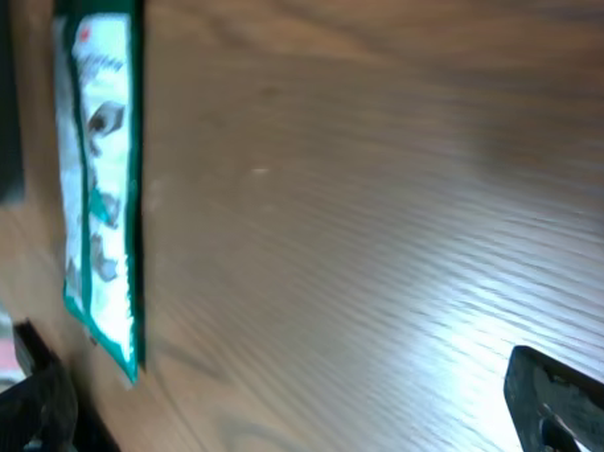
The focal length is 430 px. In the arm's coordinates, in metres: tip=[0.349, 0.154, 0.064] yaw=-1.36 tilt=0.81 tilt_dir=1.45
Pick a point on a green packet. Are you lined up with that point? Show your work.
Green packet: pixel (95, 35)
Spot straight below the gripper: (437, 308)
Offset right in the image ≈ -0.231 m
Offset up in the image ≈ 0.127 m
Image right, in the arm's axes = (cos(yaw), sin(yaw)) = (cos(-1.36), sin(-1.36)) = (0.209, -0.978)
Image up, in the arm's axes = (-sin(yaw), cos(yaw)) = (0.978, 0.209)
Move = offset right * image right + offset up * image up = -0.231 * (0.209, -0.978) + 0.127 * (0.978, 0.209) = (0.076, 0.252) m
Goal = tip + move = (0.349, 0.154) + (0.076, 0.252) = (0.425, 0.406) m
Distance to move = sqrt(0.076^2 + 0.252^2) = 0.263 m
Lined up (within 0.02 m)? 0.263 >= 0.02, so no
